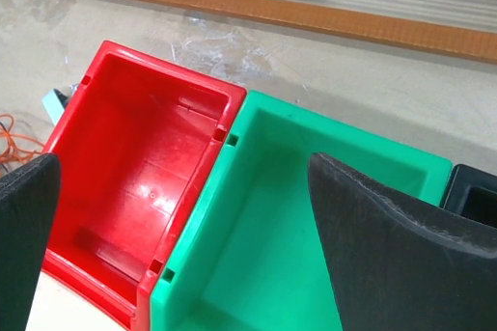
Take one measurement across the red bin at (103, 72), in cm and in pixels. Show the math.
Physical span: about 17.9 cm
Opposite edges: (77, 293), (168, 62)
Span in the image = sqrt((168 - 77)^2 + (293 - 62)^2) = 248 px
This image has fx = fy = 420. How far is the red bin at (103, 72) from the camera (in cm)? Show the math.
Depth = focal length * physical span / span in the image = 420 * 17.9 / 248 = 30.3 cm
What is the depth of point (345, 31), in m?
0.322
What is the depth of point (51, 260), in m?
0.312
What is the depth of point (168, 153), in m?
0.355
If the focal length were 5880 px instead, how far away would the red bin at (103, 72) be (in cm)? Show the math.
Depth = focal length * physical span / span in the image = 5880 * 17.9 / 248 = 424.4 cm
